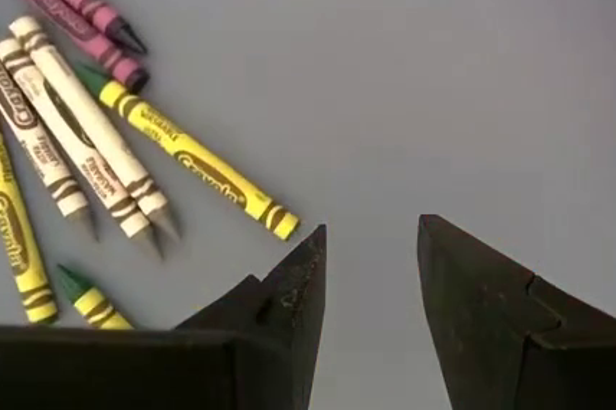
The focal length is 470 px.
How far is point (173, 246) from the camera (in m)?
0.163
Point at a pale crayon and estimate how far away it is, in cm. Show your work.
Pixel: (59, 120)
Edges: (4, 41), (142, 237)
Size in pixels = sqrt((142 - 4)^2 + (237 - 41)^2) = 240 px
Actual size ≈ 8.0 cm
Depth = focal length * actual size / size in pixels = 470 * 8.0 / 240 = 15.7 cm
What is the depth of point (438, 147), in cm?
15.8
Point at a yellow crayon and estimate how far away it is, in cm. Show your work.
Pixel: (180, 146)
Edges: (76, 66), (291, 230)
Size in pixels = sqrt((291 - 76)^2 + (230 - 66)^2) = 270 px
Actual size ≈ 9.2 cm
Depth = focal length * actual size / size in pixels = 470 * 9.2 / 270 = 16.0 cm
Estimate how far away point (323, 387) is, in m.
0.163
